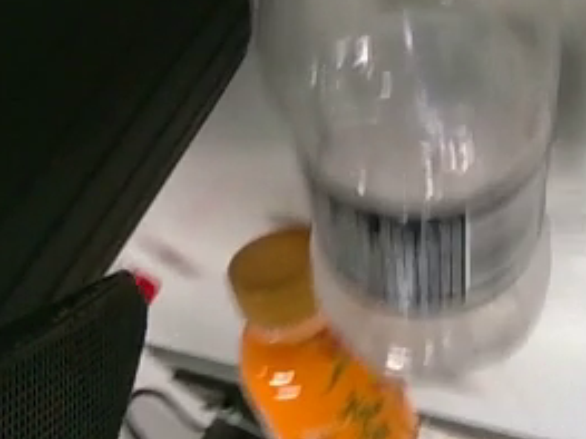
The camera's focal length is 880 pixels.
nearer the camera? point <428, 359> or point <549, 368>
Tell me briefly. Point <428, 359>, it seems.
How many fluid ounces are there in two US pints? 32 US fluid ounces.
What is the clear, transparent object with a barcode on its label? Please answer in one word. Bottle
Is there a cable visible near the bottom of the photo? Yes, a dark cable.
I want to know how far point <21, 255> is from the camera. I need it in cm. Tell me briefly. That's 18.5 centimetres.
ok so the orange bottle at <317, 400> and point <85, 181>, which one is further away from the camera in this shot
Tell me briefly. The orange bottle at <317, 400> is the farther one.
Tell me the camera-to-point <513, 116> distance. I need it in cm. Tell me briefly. About 15.0 centimetres.
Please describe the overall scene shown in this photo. The photo is a slightly blurred close-up of a white surface with a clear container bearing a barcode label and an orange container with a golden-brown cap. Black equipment occupies the left side, including a part with a mesh-like texture, and a small red item is visible beside it. A dark cable and other dark items can be seen near the bottom.
